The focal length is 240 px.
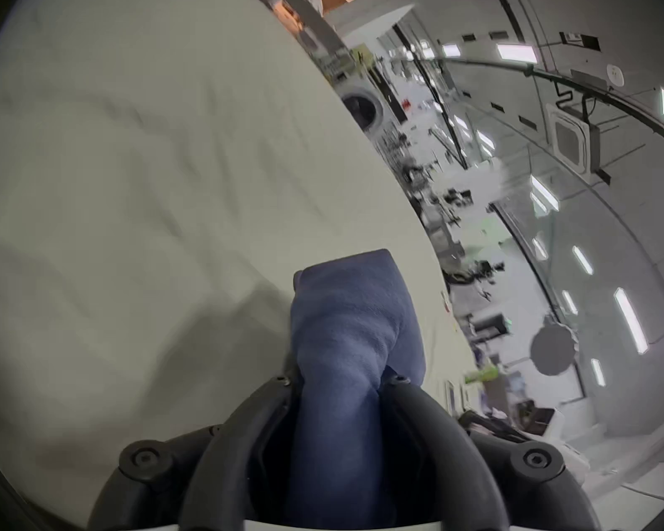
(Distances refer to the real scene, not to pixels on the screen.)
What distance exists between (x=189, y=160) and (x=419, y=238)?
0.99 m

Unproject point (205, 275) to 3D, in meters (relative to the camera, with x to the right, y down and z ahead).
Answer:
(-0.080, 0.006, 0.138)

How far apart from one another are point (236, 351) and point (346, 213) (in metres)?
0.28

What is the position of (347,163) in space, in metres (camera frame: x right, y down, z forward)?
(0.032, -0.223, 0.487)

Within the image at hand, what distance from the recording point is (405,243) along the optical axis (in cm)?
69.0

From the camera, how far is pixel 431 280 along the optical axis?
0.87 m

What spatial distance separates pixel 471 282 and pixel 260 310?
4.97 meters

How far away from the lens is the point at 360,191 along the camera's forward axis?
0.49 metres

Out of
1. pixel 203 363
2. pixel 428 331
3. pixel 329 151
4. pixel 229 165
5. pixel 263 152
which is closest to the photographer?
pixel 203 363

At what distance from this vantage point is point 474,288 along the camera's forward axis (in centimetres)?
454.7

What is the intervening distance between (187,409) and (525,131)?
401.75 inches

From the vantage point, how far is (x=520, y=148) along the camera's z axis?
553.2 centimetres

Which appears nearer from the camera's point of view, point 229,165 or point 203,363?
point 203,363

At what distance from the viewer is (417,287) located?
0.61 meters

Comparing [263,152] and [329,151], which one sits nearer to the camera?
[263,152]

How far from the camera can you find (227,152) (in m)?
0.19

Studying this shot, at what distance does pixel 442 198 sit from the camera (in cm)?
484.3

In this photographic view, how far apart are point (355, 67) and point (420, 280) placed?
707.8 cm

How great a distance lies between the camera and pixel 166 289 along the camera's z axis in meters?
0.11

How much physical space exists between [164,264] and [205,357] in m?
0.06

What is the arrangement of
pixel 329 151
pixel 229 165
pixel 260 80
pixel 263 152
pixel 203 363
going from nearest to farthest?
1. pixel 203 363
2. pixel 229 165
3. pixel 263 152
4. pixel 260 80
5. pixel 329 151

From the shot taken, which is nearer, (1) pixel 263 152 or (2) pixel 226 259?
(2) pixel 226 259

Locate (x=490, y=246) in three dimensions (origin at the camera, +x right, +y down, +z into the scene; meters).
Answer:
(3.710, -0.444, 4.739)
